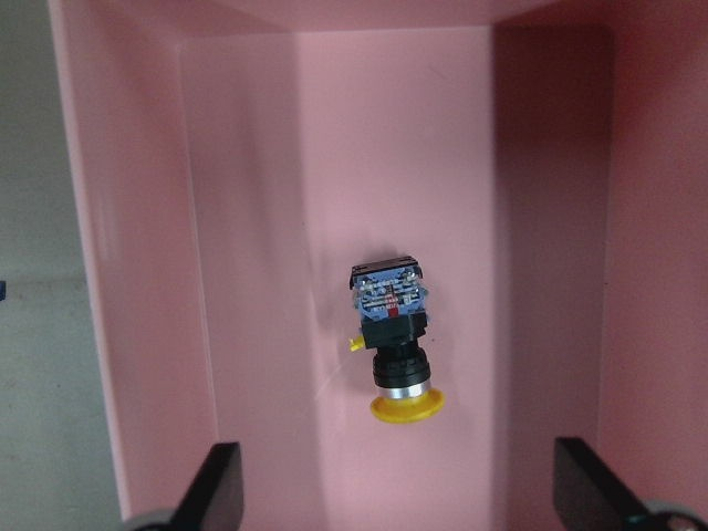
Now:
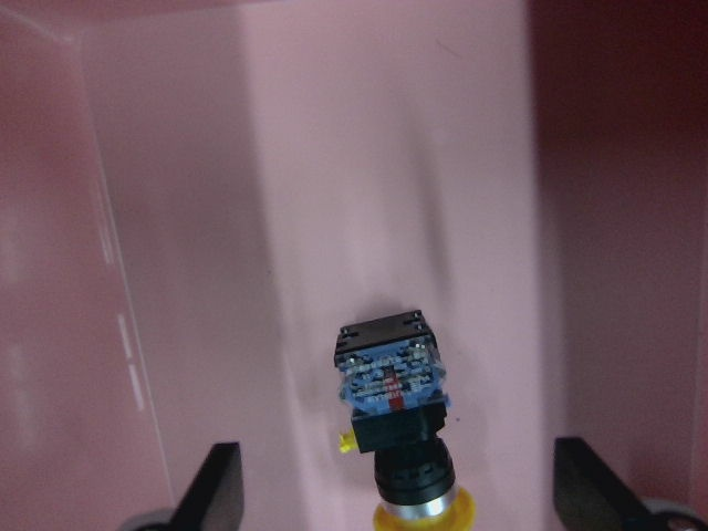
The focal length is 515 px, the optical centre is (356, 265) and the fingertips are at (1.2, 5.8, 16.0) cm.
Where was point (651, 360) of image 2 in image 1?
[571, 301]
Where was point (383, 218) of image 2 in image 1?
[387, 189]
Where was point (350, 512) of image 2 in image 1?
[349, 408]
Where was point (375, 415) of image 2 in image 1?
[378, 321]
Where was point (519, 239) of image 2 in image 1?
[481, 209]
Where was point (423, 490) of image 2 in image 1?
[408, 377]
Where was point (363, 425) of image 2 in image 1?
[369, 328]
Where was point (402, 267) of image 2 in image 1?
[398, 224]
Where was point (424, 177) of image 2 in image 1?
[417, 161]
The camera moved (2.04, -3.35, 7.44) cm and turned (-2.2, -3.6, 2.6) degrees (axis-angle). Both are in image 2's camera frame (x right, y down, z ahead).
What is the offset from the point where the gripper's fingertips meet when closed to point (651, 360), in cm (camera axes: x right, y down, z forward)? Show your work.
In image 1: (571, 301)
Lens distortion: small
Without the rotation = (571, 301) rotated by (2.2, 3.6, -2.6) degrees = (611, 271)
Parallax in y = 271 - 360 = -89 px
Pixels from centre = 271 - 265 = 6 px
Depth = (focal length · move down - pixels from centre · move ahead) / parallax = (515 · (-3.35) - 6 · 7.44) / (-89) = (-1725.25 - 44.64) / (-89) = -1769.89 / (-89) = 19.9 cm
Right of the camera = (x - centre x) · depth / focal length = (651 - 356) · 19.9 / 515 = 11.4 cm
Down from the camera = (y - centre y) · depth / focal length = (360 - 265) · 19.9 / 515 = 3.7 cm
From the fingertips = (right, down, depth) - fingertips = (11.4, 3.7, 19.9) - (1.2, 5.8, 16.0) = (10.2, -2.1, 3.9) cm
Is that point where the fingertips would close? no
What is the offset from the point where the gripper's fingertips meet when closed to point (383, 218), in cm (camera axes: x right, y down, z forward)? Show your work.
In image 1: (387, 189)
Lens distortion: small
Without the rotation = (387, 189) rotated by (2.2, 3.6, -2.6) degrees = (416, 166)
Parallax in y = 166 - 218 = -52 px
Pixels from centre = 166 - 265 = -99 px
Depth = (focal length · move down - pixels from centre · move ahead) / parallax = (515 · (-3.35) - (-99) · 7.44) / (-52) = (-1725.25 - (-736.56)) / (-52) = -988.69 / (-52) = 19.0 cm
Right of the camera = (x - centre x) · depth / focal length = (383 - 356) · 19.0 / 515 = 1.0 cm
Down from the camera = (y - centre y) · depth / focal length = (218 - 265) · 19.0 / 515 = -1.7 cm
From the fingertips = (right, down, depth) - fingertips = (1.0, -1.7, 19.0) - (1.2, 5.8, 16.0) = (-0.2, -7.5, 3.0) cm
Is that point where the fingertips would close? no
